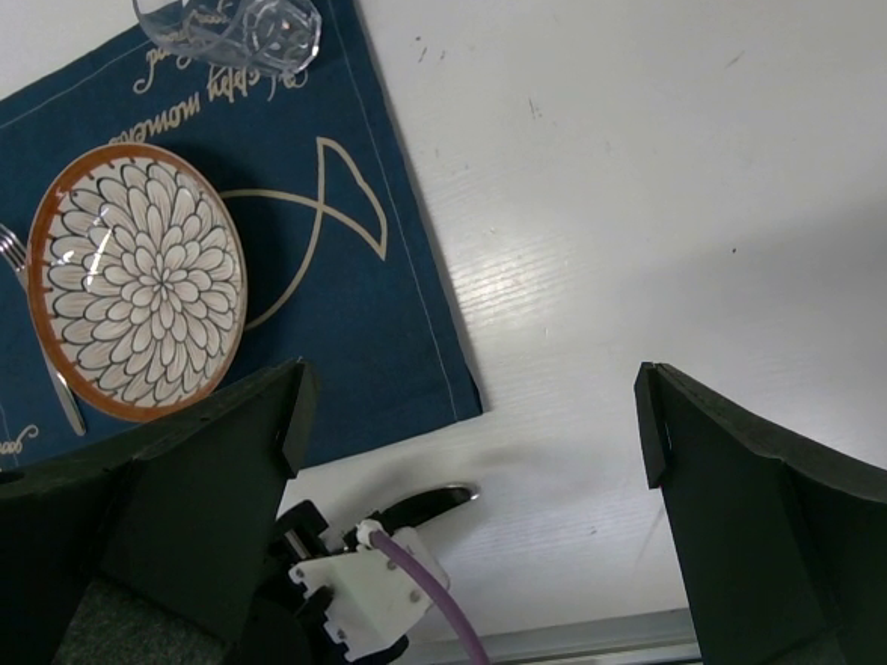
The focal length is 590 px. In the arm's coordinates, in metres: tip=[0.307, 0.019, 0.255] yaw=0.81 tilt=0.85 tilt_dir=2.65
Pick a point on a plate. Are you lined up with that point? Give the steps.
Plate: pixel (138, 281)
Spot straight below the gripper: (600, 308)
Error right in the image ≈ -0.364 m
Error up in the image ≈ 0.014 m
Image right, in the arm's axes = (cos(yaw), sin(yaw)) = (cos(0.81), sin(0.81)) = (0.689, 0.724)
Image up, in the arm's axes = (-sin(yaw), cos(yaw)) = (-0.724, 0.689)
Move = error right × image right + error up × image up = -0.364 × (0.689, 0.724) + 0.014 × (-0.724, 0.689) = (-0.261, -0.254) m
New position = tip + move = (0.307, 0.019) + (-0.261, -0.254) = (0.046, -0.235) m
Distance to move = √((-0.261)² + (-0.254)²) = 0.364 m
Lined up (within 0.02 m)? 0.364 ≥ 0.02, so no
